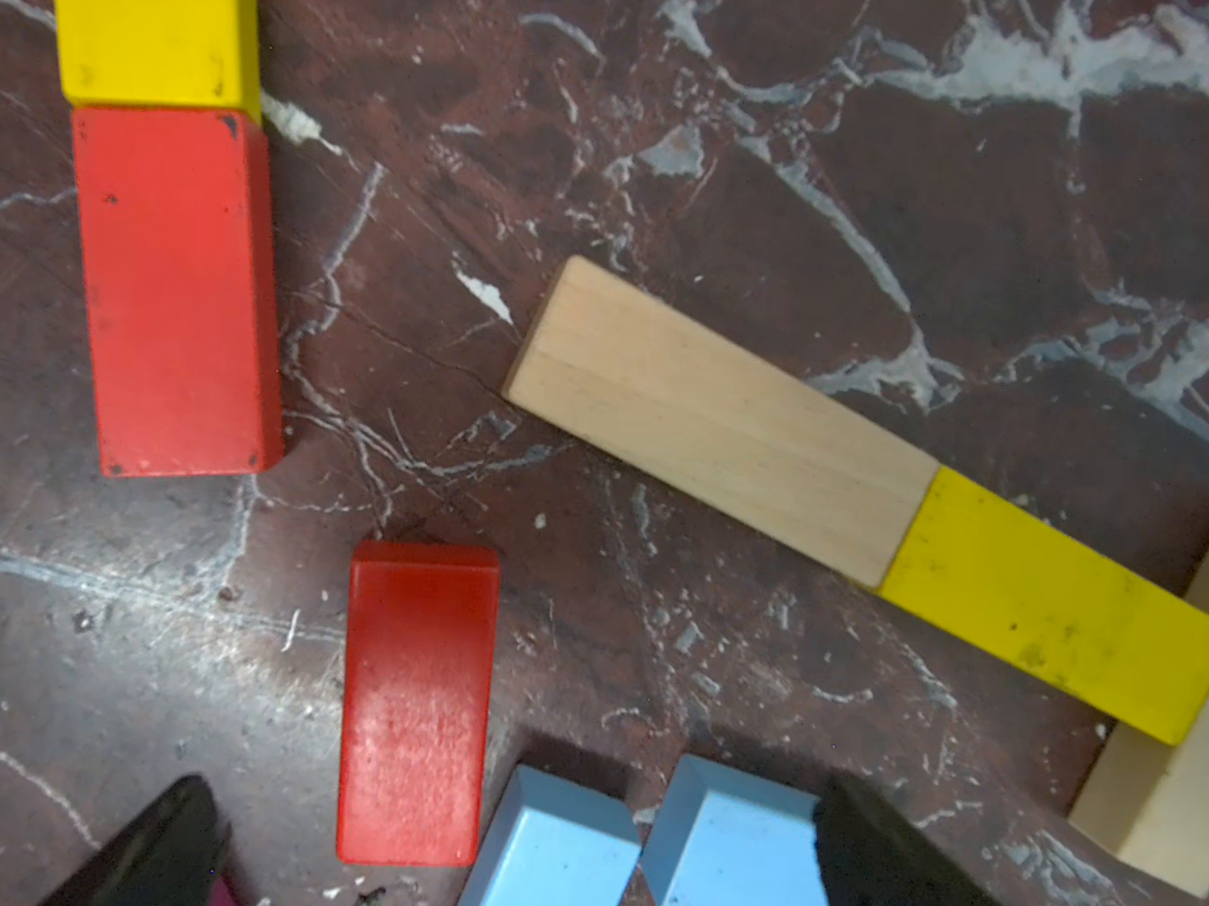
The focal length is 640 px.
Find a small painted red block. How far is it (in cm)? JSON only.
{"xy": [424, 592], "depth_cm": 12.6}
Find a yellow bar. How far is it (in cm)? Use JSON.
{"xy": [986, 573], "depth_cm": 14.1}
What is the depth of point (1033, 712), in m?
0.164
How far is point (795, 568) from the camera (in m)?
0.152
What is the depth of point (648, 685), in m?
0.151
